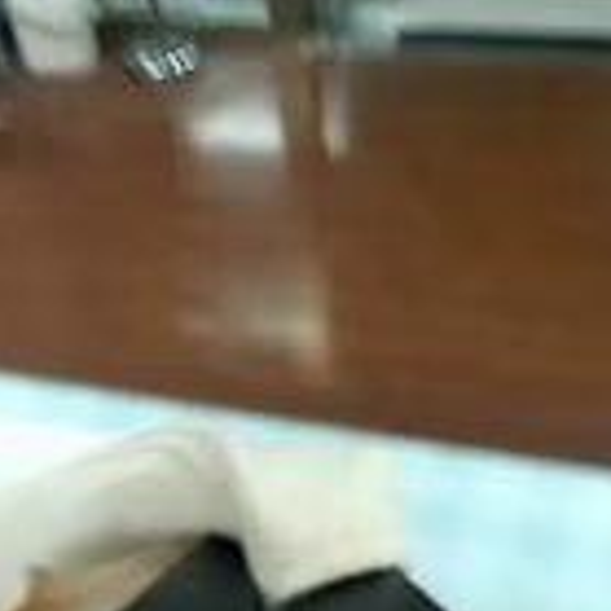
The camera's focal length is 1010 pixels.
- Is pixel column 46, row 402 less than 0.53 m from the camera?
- No.
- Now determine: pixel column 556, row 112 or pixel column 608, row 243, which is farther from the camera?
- Pixel column 556, row 112.
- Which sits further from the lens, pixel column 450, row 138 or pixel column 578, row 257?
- Pixel column 450, row 138.
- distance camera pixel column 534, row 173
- 1.92 m.
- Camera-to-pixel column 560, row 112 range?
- 2.08 m.
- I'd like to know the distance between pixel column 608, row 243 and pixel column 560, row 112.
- 0.45 m.
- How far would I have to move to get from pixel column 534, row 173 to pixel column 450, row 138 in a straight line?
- 0.20 m.
